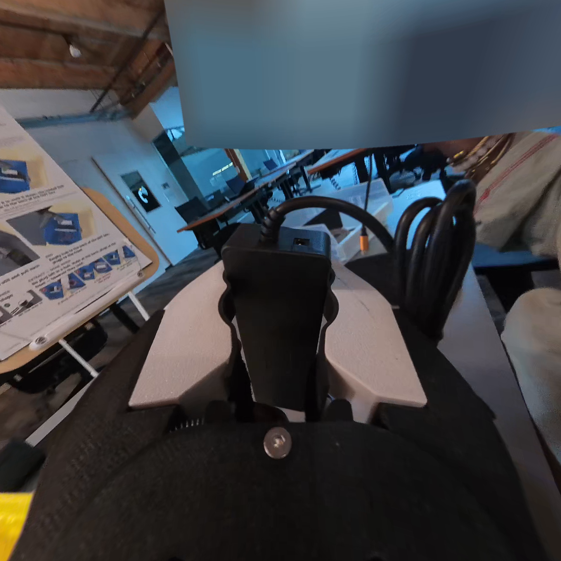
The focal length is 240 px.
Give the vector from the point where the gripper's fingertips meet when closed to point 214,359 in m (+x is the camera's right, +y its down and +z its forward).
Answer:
(-0.019, 0.034, -0.072)

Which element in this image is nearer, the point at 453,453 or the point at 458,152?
the point at 453,453

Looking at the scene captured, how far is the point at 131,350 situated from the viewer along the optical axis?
0.075 m

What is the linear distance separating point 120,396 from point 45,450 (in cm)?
56.3

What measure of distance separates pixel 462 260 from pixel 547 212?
0.275m

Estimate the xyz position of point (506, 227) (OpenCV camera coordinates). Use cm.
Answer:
(26.6, -6.2, 27.6)

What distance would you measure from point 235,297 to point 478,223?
32.6 centimetres

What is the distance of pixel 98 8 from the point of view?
284.3 centimetres

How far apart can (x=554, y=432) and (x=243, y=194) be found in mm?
3127

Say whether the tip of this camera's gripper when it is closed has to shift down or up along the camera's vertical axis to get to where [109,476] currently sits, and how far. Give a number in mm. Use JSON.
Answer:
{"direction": "down", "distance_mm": 49}

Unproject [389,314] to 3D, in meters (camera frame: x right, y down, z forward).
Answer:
(0.041, 0.013, 0.088)

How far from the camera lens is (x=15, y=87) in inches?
129.14

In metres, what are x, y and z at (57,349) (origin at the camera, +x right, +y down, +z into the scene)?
(-1.405, 0.432, 1.484)

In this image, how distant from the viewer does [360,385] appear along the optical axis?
6.4cm

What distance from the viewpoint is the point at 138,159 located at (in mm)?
4950

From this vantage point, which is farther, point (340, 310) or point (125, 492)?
point (340, 310)

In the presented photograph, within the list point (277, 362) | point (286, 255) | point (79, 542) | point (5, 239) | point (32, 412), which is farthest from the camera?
point (32, 412)

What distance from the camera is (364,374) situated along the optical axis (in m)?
0.067

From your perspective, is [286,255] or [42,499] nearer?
[42,499]

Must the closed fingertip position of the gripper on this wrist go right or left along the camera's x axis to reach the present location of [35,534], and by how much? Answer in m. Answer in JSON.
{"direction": "left", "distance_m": 0.042}

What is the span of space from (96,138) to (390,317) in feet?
19.939

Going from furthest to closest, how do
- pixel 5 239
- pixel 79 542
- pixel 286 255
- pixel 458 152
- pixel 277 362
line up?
pixel 5 239 → pixel 458 152 → pixel 277 362 → pixel 286 255 → pixel 79 542

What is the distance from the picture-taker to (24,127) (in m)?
3.497

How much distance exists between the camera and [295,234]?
0.363 feet

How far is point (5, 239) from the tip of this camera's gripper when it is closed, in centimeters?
52.9

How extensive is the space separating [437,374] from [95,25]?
473.4 cm

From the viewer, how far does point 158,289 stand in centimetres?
407.5
